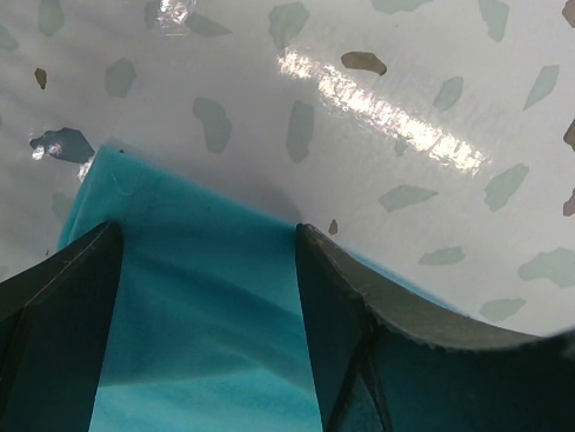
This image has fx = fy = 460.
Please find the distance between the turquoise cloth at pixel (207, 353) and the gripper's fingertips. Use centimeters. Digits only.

4.3

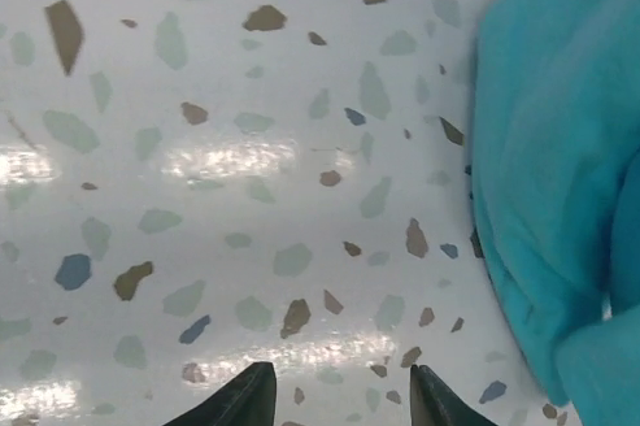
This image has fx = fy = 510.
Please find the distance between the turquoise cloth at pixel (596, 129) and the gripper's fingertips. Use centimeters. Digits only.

14.1

